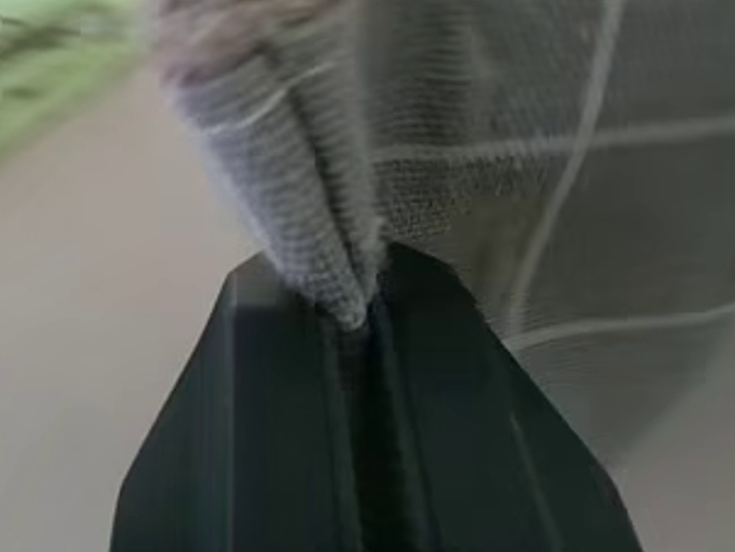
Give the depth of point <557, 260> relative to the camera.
about 11.8 centimeters

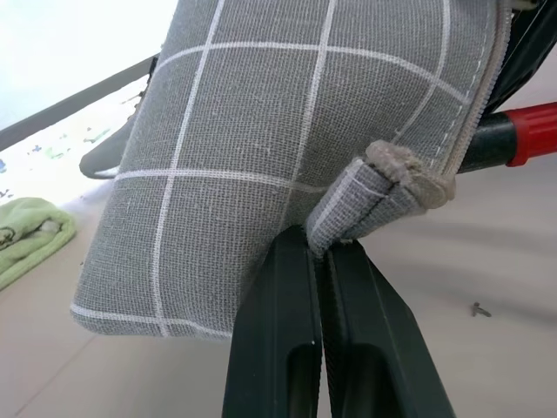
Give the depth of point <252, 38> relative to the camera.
about 9.7 centimeters

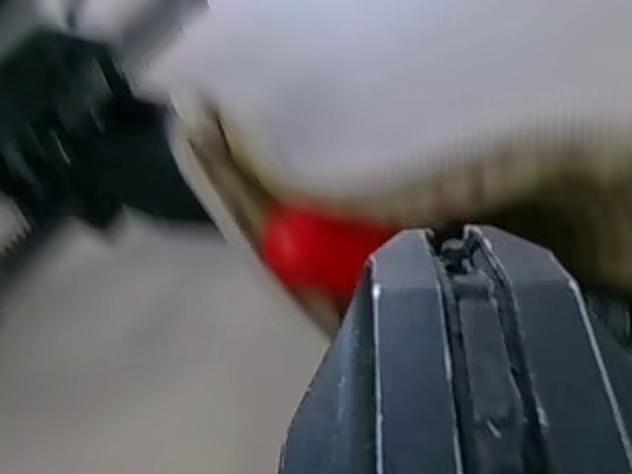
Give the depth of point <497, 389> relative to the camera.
about 6.5 centimeters

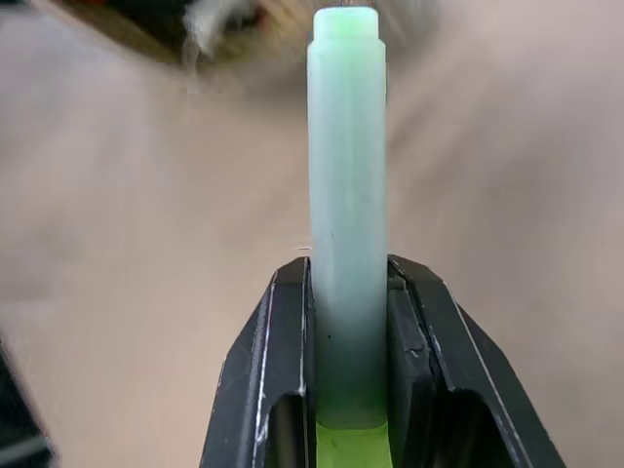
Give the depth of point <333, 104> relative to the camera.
about 7.2 centimeters

